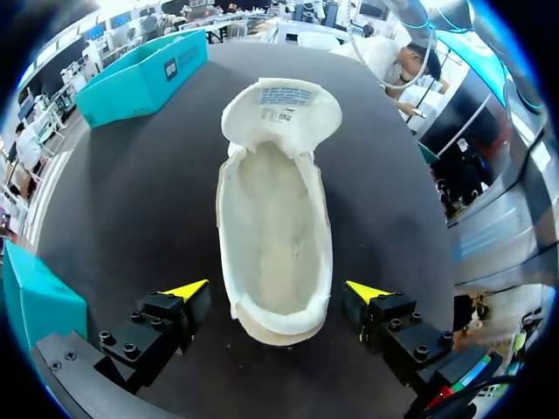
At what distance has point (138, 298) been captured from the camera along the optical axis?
17.0 cm

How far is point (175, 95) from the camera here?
342mm

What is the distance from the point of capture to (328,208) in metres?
0.248

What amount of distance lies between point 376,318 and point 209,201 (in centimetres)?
22.7

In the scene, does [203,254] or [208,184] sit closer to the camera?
[203,254]

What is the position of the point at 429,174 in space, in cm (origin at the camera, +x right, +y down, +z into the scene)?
(35.1, -9.2, 31.4)

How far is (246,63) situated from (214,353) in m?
0.704

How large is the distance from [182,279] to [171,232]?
0.063m

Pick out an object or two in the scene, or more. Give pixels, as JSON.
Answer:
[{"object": "tongue", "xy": [281, 110]}]

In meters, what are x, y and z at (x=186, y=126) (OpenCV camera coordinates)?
(-0.174, -0.167, 0.293)

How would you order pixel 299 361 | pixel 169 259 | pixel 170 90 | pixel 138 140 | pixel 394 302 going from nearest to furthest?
pixel 394 302 < pixel 299 361 < pixel 169 259 < pixel 138 140 < pixel 170 90

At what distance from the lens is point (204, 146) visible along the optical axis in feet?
0.899

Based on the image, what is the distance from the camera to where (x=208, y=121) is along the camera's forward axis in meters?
0.300

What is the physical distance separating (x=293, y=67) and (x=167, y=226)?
566 mm

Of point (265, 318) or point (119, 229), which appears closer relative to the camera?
point (265, 318)

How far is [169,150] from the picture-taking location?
266mm

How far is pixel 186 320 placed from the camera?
70mm

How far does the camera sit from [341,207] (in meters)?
0.251
